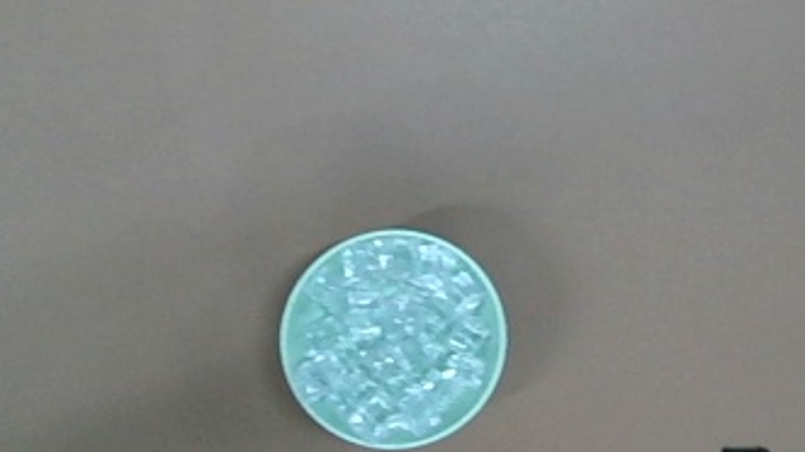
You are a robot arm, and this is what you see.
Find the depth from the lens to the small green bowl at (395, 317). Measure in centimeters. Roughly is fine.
58 cm

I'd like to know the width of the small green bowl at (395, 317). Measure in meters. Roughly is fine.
0.14 m

